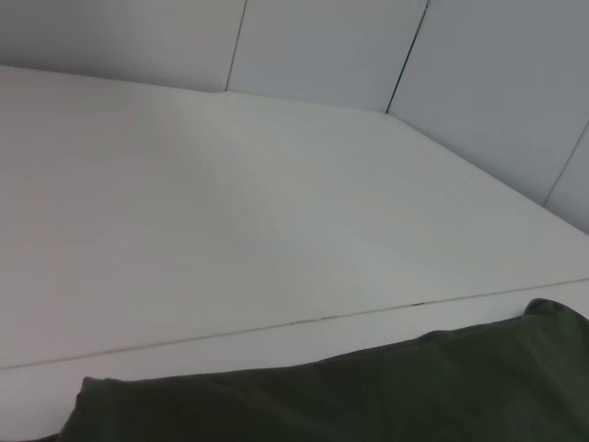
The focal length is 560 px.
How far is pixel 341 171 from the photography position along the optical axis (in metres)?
0.80

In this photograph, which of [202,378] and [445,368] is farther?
[445,368]

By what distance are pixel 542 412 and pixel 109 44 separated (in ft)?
2.40

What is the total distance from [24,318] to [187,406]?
12.3 cm

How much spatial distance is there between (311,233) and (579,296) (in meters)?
0.33

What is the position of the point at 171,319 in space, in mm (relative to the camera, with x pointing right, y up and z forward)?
(-84, -68, 403)

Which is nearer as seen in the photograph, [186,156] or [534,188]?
[186,156]

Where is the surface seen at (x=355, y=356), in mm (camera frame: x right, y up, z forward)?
(51, -100, 426)

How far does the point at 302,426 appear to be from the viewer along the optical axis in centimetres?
34.9

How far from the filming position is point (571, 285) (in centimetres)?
67.9

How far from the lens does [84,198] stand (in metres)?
0.52

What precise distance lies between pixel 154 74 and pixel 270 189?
0.35 m

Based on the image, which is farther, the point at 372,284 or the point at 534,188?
the point at 534,188

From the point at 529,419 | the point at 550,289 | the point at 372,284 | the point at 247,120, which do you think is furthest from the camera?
the point at 247,120

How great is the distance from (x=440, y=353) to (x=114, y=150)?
407 mm

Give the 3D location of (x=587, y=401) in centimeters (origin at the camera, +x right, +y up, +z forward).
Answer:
(24.2, -14.3, 45.8)

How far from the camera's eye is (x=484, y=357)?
0.47 metres

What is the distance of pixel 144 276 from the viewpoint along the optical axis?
440 mm

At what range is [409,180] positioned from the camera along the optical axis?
84.7 centimetres

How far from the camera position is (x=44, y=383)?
32.3 centimetres

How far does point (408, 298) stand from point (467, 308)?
0.06 m

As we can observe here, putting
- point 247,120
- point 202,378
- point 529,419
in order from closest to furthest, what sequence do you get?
1. point 202,378
2. point 529,419
3. point 247,120

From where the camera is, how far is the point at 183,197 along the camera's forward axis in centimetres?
57.8
